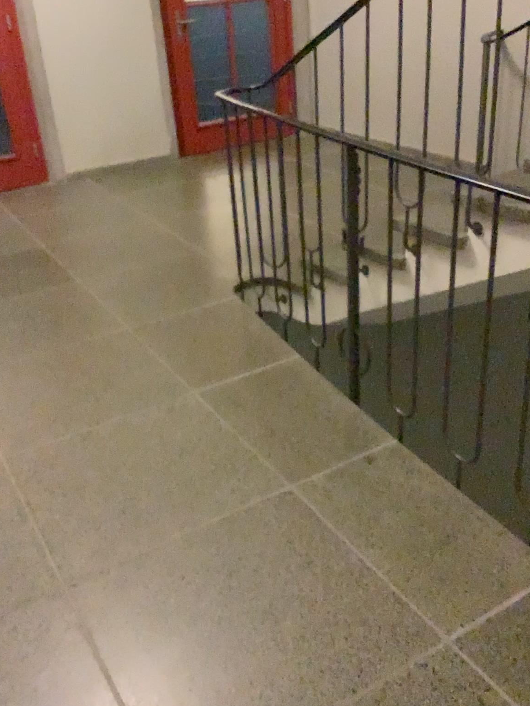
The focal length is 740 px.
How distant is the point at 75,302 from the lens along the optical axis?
3563mm

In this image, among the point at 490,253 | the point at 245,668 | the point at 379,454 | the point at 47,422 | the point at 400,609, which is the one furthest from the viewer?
the point at 47,422

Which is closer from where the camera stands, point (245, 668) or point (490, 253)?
point (245, 668)

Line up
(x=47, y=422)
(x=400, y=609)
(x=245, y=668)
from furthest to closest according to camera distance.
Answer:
(x=47, y=422) → (x=400, y=609) → (x=245, y=668)

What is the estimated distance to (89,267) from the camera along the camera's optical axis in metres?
3.95

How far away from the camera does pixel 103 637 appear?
5.83 feet

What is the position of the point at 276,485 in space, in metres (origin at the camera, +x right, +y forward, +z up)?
(0.03, 2.25, -0.40)

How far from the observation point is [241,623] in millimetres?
1785

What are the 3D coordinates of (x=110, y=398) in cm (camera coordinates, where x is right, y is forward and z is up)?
(-57, 275, -17)

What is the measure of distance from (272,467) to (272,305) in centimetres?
113

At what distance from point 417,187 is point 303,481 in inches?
37.6

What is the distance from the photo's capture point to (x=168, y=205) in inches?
192

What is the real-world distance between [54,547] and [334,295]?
160 cm

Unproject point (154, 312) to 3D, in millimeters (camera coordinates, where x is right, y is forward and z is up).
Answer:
(-502, 3387, 186)

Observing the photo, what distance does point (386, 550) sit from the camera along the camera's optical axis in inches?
77.2

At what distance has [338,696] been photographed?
159cm

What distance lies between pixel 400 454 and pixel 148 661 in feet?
3.32

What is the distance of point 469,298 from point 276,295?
100cm

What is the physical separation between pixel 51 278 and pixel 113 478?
1.84 m

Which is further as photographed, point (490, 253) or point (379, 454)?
point (379, 454)

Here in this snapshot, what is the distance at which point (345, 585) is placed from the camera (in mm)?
1870

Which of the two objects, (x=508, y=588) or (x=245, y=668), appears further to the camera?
(x=508, y=588)

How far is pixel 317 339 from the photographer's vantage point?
298 cm
